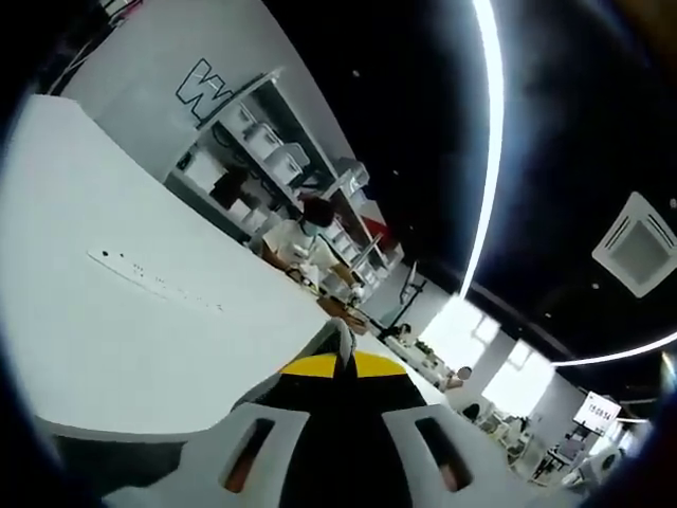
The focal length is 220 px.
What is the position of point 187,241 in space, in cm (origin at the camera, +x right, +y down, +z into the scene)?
(-33.2, -2.5, 39.5)

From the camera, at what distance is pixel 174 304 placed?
0.224 m

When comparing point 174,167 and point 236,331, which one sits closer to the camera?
point 236,331

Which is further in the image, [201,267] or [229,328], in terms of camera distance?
[201,267]

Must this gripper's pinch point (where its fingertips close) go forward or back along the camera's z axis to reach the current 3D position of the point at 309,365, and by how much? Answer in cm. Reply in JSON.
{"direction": "back", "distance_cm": 3.6}

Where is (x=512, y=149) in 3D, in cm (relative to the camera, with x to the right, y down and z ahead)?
(152.6, -93.1, 141.0)

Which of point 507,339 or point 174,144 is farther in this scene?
point 507,339

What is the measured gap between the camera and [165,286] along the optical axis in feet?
0.763

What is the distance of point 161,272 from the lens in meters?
0.245

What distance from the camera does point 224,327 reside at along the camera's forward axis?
283 mm

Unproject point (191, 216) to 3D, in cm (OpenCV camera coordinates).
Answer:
(-43.7, -10.7, 53.5)

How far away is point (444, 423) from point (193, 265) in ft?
1.413

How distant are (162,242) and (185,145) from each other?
2.377 ft

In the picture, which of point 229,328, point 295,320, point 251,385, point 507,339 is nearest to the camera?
point 251,385

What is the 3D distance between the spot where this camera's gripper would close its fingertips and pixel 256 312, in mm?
335

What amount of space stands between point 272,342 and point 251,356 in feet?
0.272

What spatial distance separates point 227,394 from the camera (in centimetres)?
17.8

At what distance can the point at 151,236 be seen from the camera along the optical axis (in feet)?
0.923

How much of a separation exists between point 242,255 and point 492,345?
14.756 feet

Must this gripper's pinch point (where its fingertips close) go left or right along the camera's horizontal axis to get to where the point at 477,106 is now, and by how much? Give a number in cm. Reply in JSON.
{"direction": "right", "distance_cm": 124.1}

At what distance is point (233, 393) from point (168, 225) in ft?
1.221

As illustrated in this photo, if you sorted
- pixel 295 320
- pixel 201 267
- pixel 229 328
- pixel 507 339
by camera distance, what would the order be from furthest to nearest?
1. pixel 507 339
2. pixel 295 320
3. pixel 201 267
4. pixel 229 328

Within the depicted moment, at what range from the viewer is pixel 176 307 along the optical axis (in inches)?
8.75

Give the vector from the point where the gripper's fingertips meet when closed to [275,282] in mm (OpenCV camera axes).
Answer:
(-213, 41, 566)

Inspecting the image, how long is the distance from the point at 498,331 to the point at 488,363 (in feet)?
2.158

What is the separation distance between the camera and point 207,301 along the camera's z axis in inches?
11.83

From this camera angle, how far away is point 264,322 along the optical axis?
40.1 cm
